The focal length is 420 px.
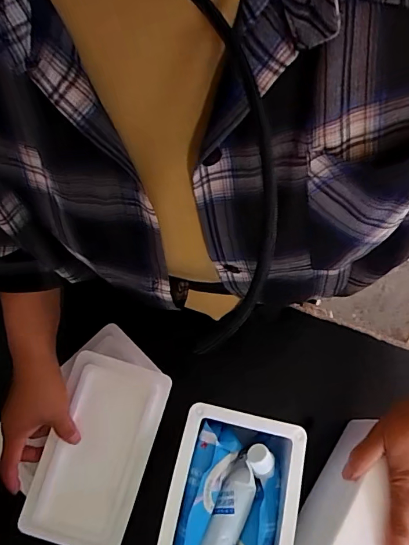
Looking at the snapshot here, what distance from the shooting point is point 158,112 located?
0.223 m

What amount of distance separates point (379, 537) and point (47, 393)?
0.367 m

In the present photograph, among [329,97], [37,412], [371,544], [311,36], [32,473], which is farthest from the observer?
[32,473]

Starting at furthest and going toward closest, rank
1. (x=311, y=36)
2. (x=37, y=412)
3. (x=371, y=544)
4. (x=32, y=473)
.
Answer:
(x=32, y=473)
(x=37, y=412)
(x=371, y=544)
(x=311, y=36)

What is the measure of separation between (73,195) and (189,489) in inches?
12.43

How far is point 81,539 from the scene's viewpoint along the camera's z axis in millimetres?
484

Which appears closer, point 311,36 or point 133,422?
point 311,36

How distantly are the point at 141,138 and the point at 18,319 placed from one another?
30.3 centimetres

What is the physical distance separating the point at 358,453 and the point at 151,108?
0.371 m

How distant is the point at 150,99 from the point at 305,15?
0.274ft

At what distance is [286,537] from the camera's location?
405 millimetres

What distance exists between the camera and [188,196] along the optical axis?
0.267 metres

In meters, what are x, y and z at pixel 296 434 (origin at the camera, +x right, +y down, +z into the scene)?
(0.096, 0.169, 0.434)

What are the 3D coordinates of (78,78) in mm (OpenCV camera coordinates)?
(-61, -94, 211)

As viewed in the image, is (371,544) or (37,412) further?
(37,412)

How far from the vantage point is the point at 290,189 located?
9.51 inches

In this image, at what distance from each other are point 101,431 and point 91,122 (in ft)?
1.346

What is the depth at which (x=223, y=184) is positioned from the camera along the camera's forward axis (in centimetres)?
25.5

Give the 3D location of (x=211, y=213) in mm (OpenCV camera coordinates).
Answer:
(5, -38, 273)

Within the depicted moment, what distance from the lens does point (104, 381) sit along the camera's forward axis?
0.525 meters

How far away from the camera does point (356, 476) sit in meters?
0.409

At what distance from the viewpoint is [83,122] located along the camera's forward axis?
219 millimetres

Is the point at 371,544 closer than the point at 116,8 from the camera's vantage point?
No
